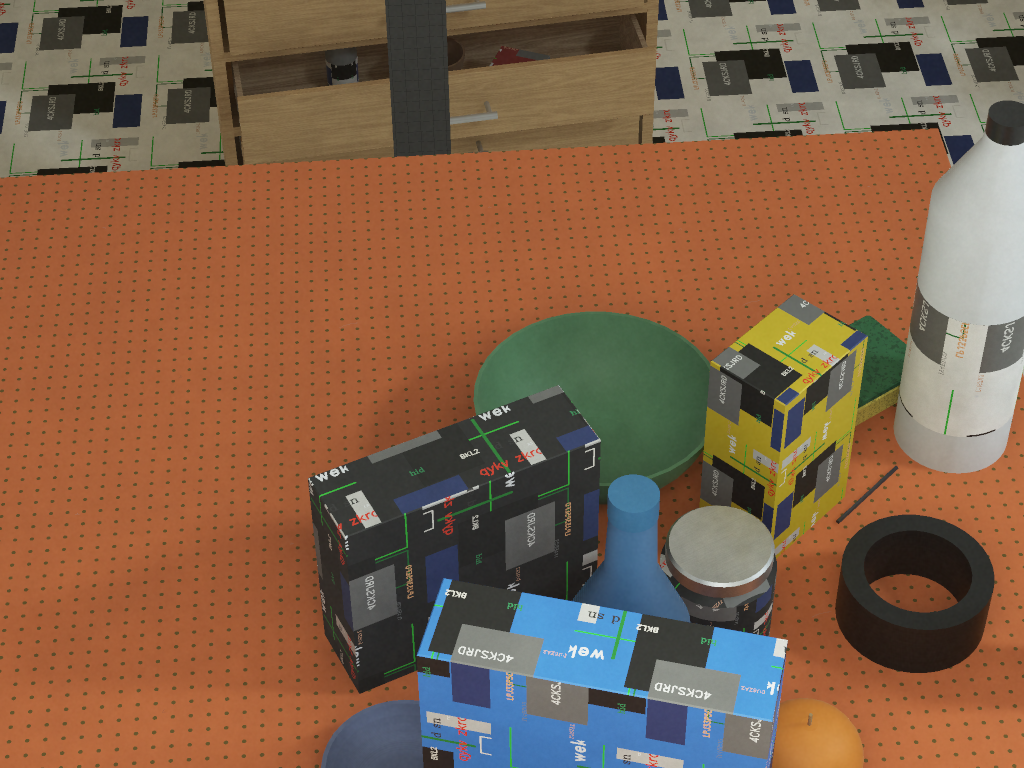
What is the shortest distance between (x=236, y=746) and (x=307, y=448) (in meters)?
0.285

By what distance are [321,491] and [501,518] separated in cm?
12.6

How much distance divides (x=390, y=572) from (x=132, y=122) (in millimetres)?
2156

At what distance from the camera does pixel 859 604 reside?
59.66 inches

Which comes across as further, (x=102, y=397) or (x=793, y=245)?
(x=793, y=245)

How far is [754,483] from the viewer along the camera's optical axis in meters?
1.557

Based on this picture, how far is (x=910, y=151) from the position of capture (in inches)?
76.79

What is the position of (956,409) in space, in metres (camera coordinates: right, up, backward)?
(0.331, -0.019, -1.621)

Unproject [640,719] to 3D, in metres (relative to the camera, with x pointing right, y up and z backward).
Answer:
(0.070, -0.182, -1.178)

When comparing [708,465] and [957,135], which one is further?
[957,135]

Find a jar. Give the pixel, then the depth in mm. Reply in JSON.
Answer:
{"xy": [722, 568], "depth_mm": 1470}

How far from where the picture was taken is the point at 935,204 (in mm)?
1532

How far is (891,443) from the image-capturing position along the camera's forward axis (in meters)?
1.691

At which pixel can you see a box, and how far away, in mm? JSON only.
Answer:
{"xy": [783, 419], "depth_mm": 1494}

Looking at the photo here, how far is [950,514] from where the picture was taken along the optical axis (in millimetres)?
1638

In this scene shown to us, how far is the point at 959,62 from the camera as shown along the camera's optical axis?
3566 millimetres

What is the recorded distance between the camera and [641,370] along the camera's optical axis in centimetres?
171.0

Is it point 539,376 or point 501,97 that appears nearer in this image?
point 539,376

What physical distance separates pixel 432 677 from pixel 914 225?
840 millimetres
